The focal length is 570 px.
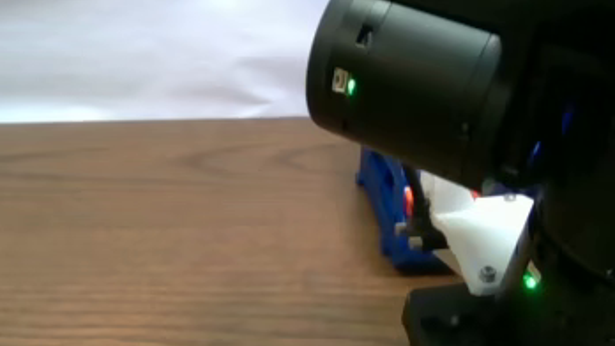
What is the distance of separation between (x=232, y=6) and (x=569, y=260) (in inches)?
18.54

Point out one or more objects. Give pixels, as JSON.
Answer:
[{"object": "tray", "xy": [394, 223]}]

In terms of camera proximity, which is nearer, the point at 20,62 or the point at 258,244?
the point at 258,244

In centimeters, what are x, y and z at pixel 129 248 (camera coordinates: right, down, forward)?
(-13.0, 5.5, 41.0)

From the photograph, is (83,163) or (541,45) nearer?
(541,45)

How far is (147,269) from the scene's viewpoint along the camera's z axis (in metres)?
0.39

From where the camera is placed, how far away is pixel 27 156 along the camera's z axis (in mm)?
533

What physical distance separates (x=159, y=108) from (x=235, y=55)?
0.334 feet

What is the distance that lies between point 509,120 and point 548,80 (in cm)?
1.3

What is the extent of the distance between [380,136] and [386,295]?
0.23m

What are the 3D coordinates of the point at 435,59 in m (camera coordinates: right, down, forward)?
(0.033, -0.029, 0.151)

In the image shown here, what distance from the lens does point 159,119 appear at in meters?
0.61

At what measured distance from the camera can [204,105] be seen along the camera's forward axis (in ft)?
2.02

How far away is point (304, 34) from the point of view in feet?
1.92

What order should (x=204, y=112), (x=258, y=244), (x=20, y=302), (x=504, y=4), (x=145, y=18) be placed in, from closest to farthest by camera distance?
(x=504, y=4), (x=20, y=302), (x=258, y=244), (x=145, y=18), (x=204, y=112)

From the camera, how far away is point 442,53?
0.494 feet

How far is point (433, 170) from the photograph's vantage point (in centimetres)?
16.1

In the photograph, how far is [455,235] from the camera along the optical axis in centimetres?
24.2
